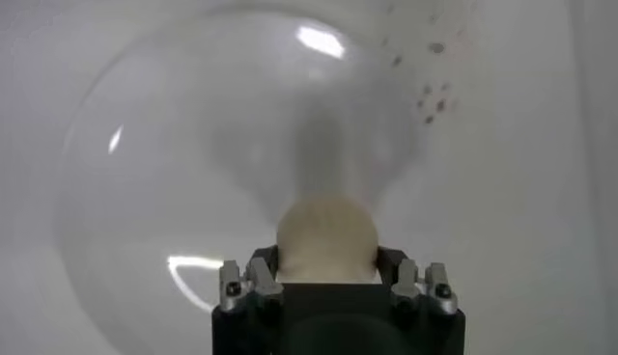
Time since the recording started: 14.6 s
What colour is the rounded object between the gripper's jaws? Beige.
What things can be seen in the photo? A black gripper, a rounded beige object, a clear round object, small dark specks and a pale surface.
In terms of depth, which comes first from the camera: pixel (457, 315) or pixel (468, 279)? Pixel (457, 315)
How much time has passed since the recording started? 14.6 s
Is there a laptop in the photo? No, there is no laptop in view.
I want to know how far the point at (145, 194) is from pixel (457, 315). 254 millimetres
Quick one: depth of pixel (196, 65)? 271 millimetres
